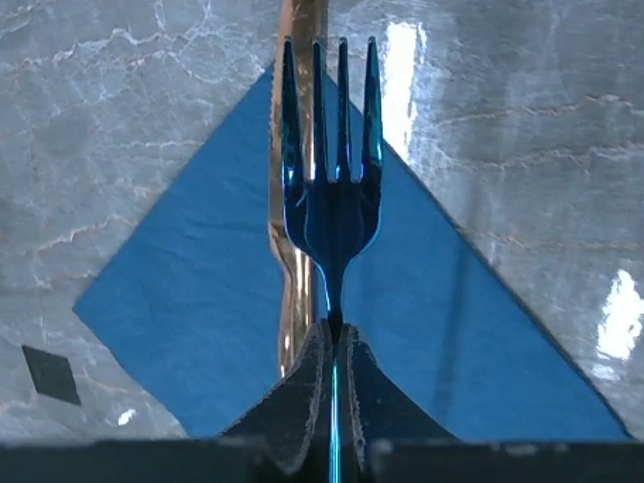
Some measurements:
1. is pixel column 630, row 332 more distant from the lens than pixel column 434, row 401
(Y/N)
N
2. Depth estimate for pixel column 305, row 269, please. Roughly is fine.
23 cm
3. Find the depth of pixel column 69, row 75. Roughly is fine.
24 cm
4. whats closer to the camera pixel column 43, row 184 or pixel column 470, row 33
Pixel column 470, row 33
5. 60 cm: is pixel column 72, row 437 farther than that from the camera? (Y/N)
N
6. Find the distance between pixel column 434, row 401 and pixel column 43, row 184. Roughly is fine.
21 cm
